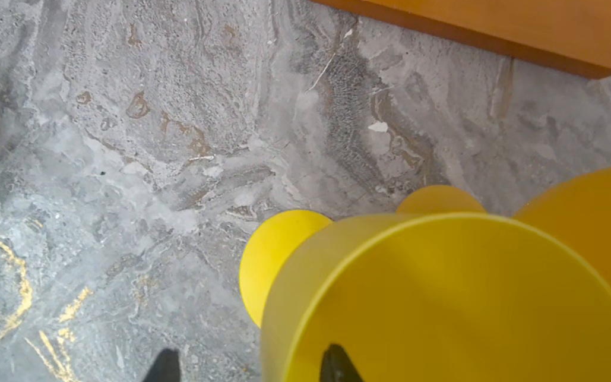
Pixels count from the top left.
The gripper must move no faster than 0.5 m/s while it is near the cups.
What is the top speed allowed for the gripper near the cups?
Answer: 0.5 m/s
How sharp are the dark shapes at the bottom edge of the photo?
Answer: Blurry and out of focus
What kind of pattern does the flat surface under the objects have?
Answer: Marble-like veins and swirls
Compute the norm of the vector from the point at x=556, y=5 to the point at x=231, y=188. Report lengths in inches.
Answer: It comes to 9.5 inches.
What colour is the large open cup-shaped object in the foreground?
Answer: The large cup-shaped object is yellow.
